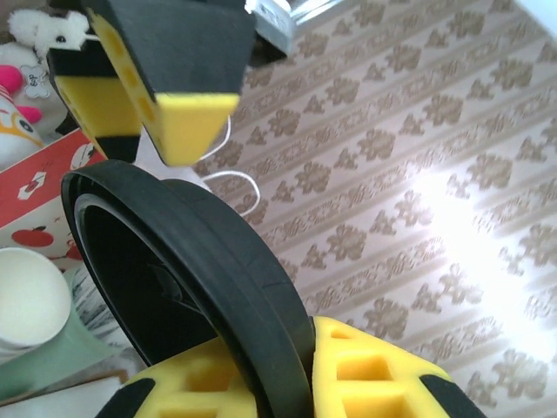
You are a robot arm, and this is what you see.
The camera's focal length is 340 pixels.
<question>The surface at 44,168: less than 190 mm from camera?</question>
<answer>no</answer>
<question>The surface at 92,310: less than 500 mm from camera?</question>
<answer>yes</answer>
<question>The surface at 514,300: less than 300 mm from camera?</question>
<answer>no</answer>
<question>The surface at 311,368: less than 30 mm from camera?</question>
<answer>no</answer>
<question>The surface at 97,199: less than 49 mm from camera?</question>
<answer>no</answer>
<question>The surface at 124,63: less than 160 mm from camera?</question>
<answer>yes</answer>
